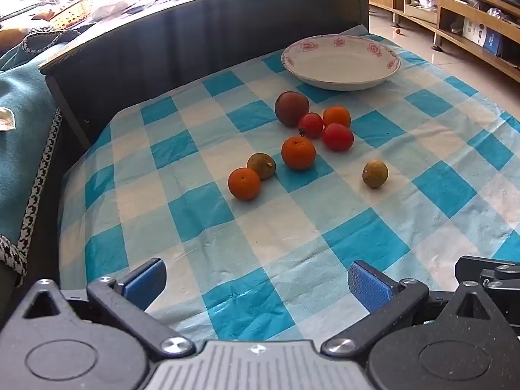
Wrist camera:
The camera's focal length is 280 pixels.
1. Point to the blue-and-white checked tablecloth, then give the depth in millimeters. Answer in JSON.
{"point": [255, 236], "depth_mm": 242}
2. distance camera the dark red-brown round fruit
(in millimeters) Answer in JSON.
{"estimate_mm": 312}
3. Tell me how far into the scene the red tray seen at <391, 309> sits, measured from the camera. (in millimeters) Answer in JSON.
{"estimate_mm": null}
